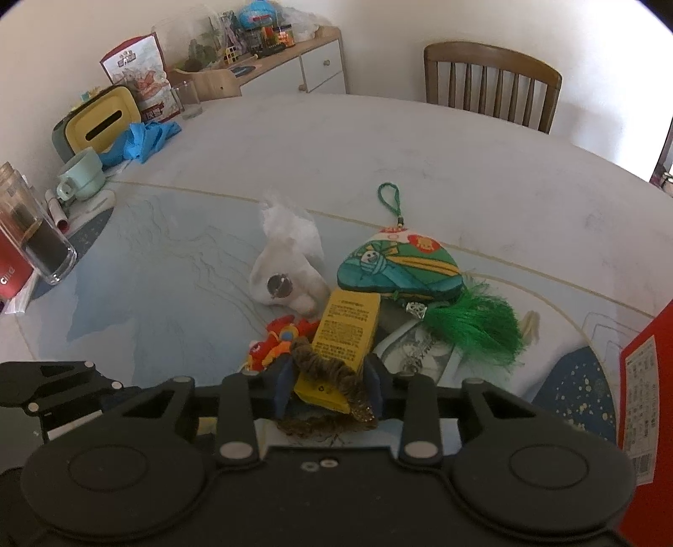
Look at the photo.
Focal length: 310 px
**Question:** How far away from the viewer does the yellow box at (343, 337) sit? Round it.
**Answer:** Maybe 0.18 meters.

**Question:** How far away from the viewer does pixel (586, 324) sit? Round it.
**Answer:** Close to 0.18 meters.

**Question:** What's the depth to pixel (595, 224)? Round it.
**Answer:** Roughly 0.24 meters from the viewpoint.

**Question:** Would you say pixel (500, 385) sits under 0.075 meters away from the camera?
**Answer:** No.

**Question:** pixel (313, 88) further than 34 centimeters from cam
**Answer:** Yes.

